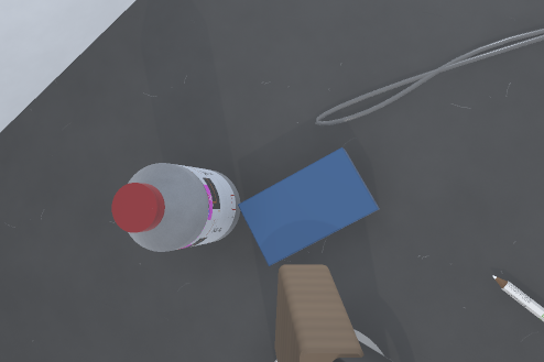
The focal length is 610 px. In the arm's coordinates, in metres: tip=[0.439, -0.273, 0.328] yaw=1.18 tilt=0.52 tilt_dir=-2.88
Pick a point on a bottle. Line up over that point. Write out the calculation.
Bottle: at (176, 207)
Spot straight below the gripper: (333, 227)
Gap right in the picture ≈ -0.087 m
Gap up in the picture ≈ 0.014 m
Picture right, in the arm's axes = (cos(yaw), sin(yaw)) = (cos(1.18), sin(1.18)) = (0.381, 0.925)
Picture up, in the arm's axes = (-sin(yaw), cos(yaw)) = (-0.925, 0.381)
Move = gap right × picture right + gap up × picture up = -0.087 × (0.381, 0.925) + 0.014 × (-0.925, 0.381) = (-0.046, -0.075) m
Goal = tip + move = (0.439, -0.273) + (-0.046, -0.075) = (0.393, -0.348) m
Length of the move = √((-0.046)² + (-0.075)²) = 0.088 m
Lined up to begin with (within 0.02 m)? 0.088 ≥ 0.02, so no
